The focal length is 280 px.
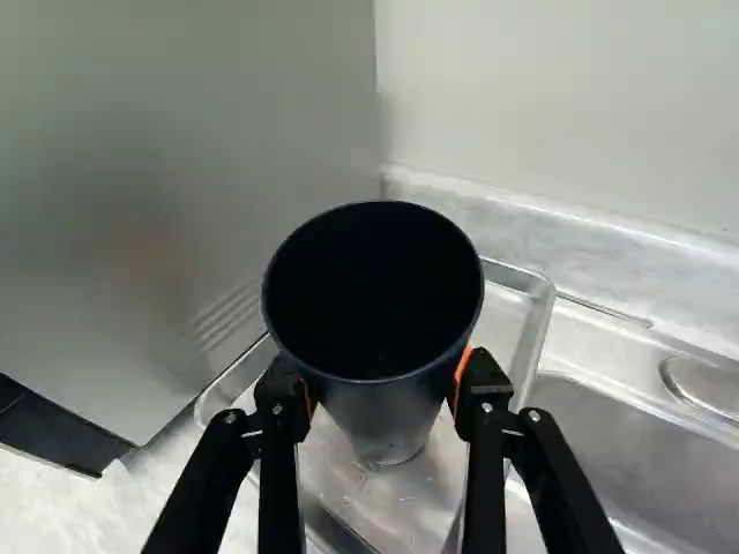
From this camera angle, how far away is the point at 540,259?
0.342 metres

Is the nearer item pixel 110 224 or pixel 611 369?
pixel 110 224

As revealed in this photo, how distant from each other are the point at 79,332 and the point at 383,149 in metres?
0.376

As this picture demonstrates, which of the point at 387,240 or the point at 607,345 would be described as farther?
the point at 607,345

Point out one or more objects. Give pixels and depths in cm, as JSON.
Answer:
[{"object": "tray", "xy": [502, 313], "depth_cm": 32.1}]

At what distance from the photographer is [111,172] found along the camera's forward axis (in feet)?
0.449

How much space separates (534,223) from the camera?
32.5cm

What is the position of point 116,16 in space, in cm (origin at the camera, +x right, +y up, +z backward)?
(-11.9, 12.2, -11.6)

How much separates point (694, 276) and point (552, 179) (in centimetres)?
17.1

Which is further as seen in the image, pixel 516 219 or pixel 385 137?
pixel 385 137

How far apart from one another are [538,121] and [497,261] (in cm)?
15.4

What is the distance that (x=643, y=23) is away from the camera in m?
0.207

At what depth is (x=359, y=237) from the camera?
0.128m

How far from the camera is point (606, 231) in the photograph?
0.292 meters

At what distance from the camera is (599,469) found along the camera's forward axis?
0.780 ft

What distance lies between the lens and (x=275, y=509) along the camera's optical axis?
86mm

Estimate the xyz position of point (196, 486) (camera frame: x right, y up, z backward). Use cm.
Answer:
(-6.2, -6.7, -9.3)

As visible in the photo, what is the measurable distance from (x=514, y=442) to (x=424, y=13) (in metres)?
0.386
